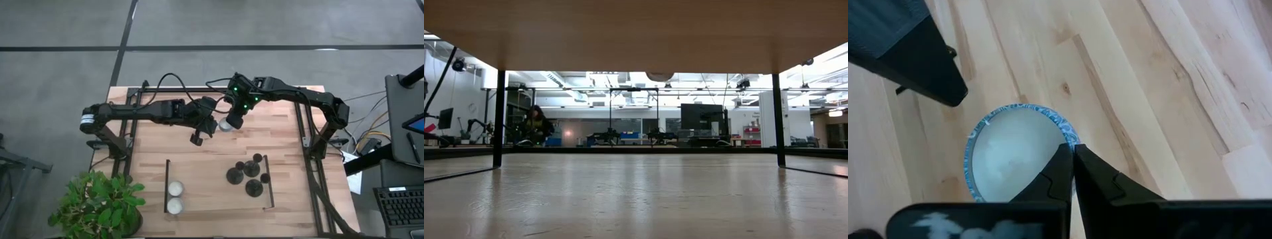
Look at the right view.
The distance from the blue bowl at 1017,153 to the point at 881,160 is 7.1 in.
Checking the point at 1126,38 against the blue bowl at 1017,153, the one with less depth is the blue bowl at 1017,153.
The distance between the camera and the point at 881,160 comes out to 8.4 in.
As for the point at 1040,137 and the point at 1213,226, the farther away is the point at 1040,137.
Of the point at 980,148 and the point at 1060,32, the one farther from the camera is the point at 1060,32.
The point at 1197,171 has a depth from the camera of 10.5 in.
